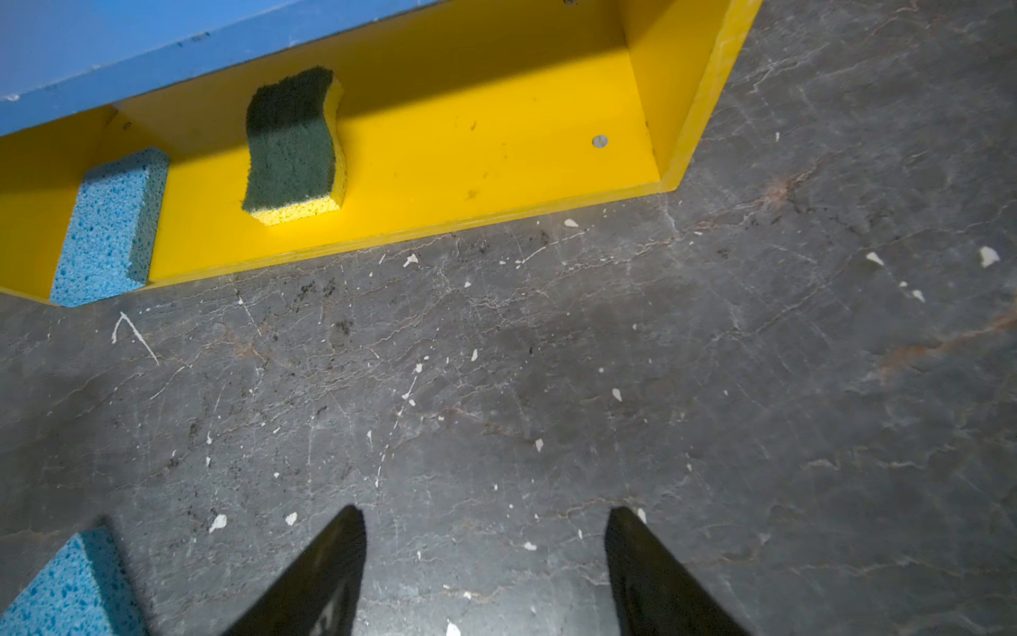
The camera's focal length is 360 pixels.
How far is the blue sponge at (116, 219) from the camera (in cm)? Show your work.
Actual size ≈ 12.2 cm
Edges: (95, 300), (134, 153)
Size in pixels = sqrt((134 - 95)^2 + (300 - 153)^2) = 152 px
Distance = focal length * actual size / size in pixels = 360 * 12.2 / 152 = 28.9 cm
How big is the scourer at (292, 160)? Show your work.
Actual size ≈ 11.1 cm
Edges: (288, 77), (295, 218)
Size in pixels = sqrt((295 - 288)^2 + (218 - 77)^2) = 141 px
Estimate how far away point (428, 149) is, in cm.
26.0
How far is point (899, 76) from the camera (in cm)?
21.6
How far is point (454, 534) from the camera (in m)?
0.196
